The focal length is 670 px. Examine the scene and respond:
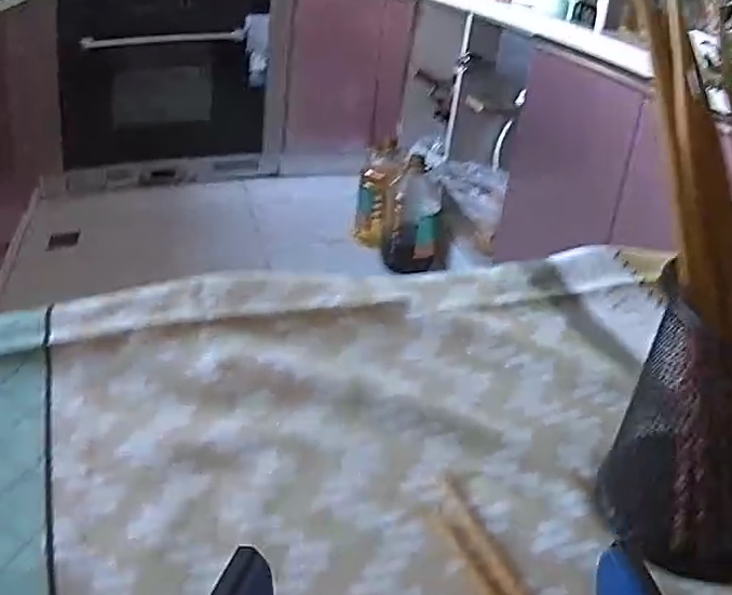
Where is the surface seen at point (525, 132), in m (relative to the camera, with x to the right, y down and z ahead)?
(0.351, -0.380, 1.444)

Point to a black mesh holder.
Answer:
(731, 432)

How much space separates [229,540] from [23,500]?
81 mm

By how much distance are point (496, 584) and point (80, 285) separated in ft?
5.733

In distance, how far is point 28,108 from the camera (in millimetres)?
2016

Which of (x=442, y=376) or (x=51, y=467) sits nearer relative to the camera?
(x=51, y=467)

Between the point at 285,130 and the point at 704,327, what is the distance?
2344 millimetres

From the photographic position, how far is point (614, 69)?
108.2 cm

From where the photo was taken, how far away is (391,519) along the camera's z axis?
0.225 metres

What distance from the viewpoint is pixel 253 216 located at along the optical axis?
216.3 cm

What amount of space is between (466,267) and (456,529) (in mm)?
1610

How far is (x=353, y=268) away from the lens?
192.4 centimetres

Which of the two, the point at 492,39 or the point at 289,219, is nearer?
the point at 492,39

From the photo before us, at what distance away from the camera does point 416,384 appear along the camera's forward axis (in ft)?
0.959

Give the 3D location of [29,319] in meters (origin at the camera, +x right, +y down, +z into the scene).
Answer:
(-0.167, 0.006, 0.300)

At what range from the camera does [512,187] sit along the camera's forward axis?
5.017 feet

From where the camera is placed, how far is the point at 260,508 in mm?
224

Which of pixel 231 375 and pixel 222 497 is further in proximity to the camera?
pixel 231 375
